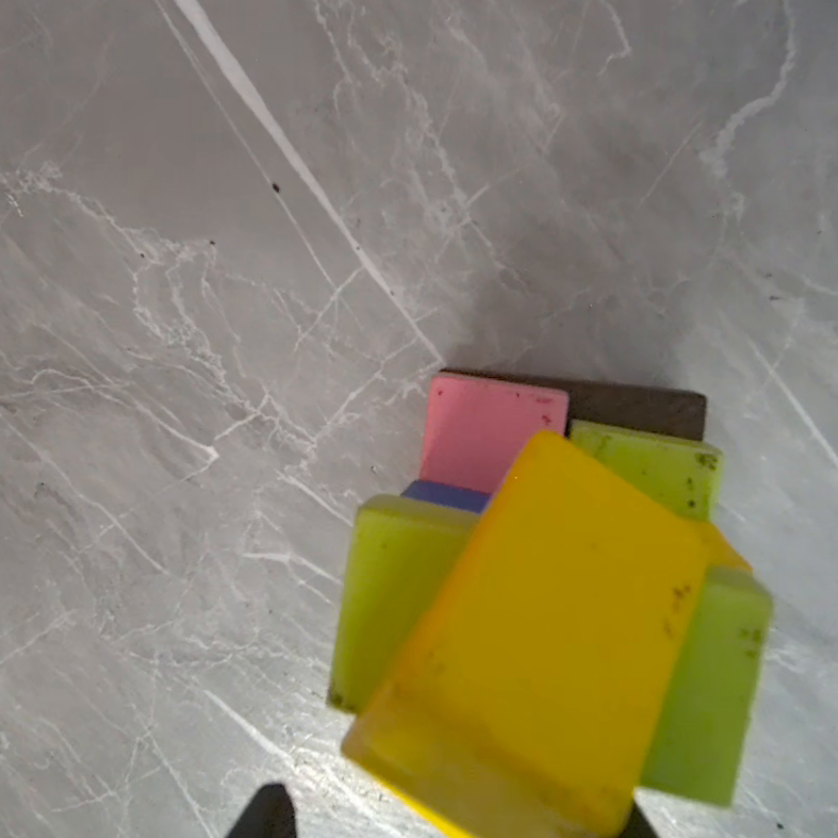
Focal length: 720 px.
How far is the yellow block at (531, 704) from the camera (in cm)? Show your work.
Real span ≈ 4.7 cm
Opposite edges: (453, 832), (656, 502)
Span in pixels = √((656 − 453)² + (832 − 502)²) = 387 px
Depth = focal length × real span ÷ span in pixels = 720 × 4.7 ÷ 387 = 8.7 cm
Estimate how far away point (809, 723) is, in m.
0.19
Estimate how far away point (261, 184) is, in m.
0.20
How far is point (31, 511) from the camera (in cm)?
21.4
